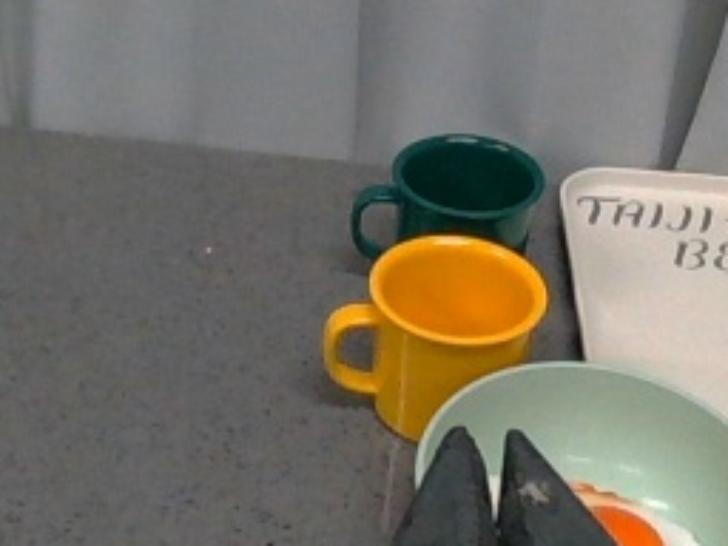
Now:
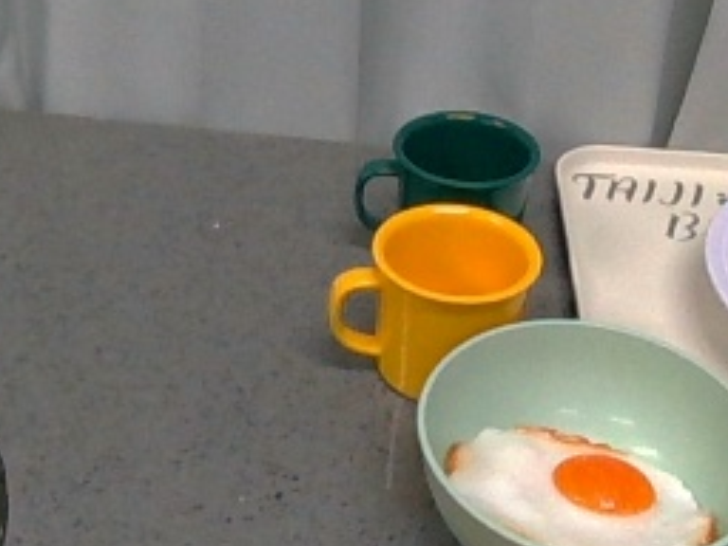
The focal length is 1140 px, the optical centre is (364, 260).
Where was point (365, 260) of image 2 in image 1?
[362, 292]
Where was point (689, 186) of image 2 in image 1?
[698, 210]
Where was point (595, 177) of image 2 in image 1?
[601, 201]
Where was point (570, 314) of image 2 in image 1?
[575, 349]
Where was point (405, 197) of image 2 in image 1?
[404, 225]
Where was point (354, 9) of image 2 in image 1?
[352, 24]
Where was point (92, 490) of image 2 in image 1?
[73, 539]
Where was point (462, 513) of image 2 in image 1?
out of view
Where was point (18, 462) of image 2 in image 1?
out of view
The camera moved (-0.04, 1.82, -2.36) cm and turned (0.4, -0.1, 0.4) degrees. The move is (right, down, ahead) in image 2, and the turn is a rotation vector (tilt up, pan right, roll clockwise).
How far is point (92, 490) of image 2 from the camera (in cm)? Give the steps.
In image 1: (73, 539)
Lens distortion: small
Without the rotation = (73, 539) rotated by (-0.4, 0.1, -0.4) degrees = (77, 549)
Parallax in y = 549 - 490 = 59 px
Pixels from centre = 549 - 260 = 289 px
Depth = (focal length · move down - pixels from centre · move ahead) / parallax = (1140 · 1.82 - 289 · (-2.36)) / 59 = (2074.8 - (-682.04)) / 59 = 2756.84 / 59 = 46.7 cm
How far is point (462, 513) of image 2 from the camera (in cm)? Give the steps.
In image 1: out of view, so can't triangulate
Depth ≈ 40.7 cm
